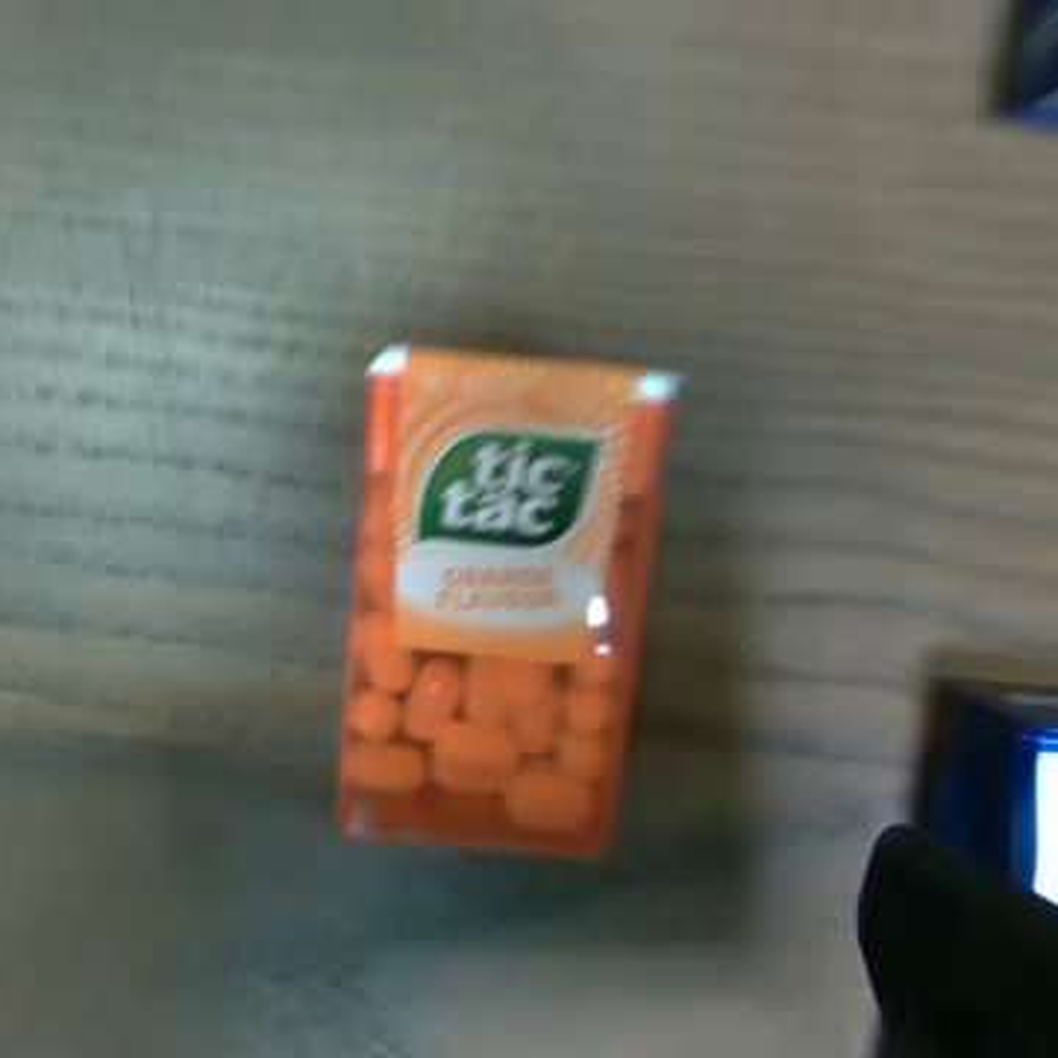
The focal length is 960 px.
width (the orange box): 3.5 centimeters
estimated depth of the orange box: 11.1 centimeters
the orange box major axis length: 6.0 centimeters
